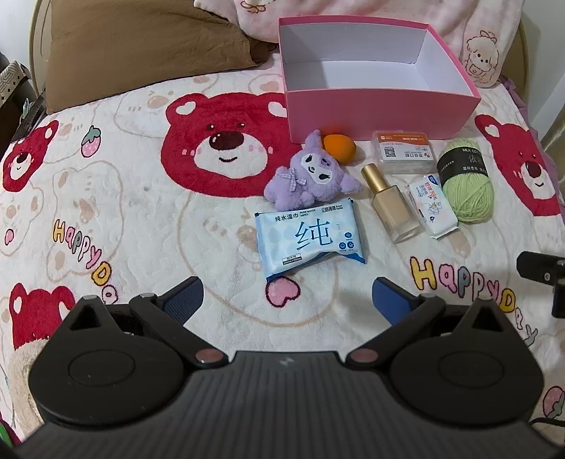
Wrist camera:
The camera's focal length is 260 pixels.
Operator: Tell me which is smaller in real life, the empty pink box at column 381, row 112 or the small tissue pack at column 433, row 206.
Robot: The small tissue pack.
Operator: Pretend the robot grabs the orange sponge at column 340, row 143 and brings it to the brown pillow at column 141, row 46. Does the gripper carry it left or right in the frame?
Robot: Left.
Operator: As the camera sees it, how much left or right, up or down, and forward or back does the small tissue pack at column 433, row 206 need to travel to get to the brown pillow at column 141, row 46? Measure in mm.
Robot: Left: 490 mm; up: 338 mm; forward: 86 mm.
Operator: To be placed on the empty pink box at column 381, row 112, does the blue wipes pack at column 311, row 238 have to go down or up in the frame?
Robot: Up.
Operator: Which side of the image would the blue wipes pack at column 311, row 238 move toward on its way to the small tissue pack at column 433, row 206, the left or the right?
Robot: Right.
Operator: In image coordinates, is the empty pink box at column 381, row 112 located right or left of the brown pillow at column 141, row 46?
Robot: Right.
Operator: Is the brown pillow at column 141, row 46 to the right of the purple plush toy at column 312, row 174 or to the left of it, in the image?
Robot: Left.
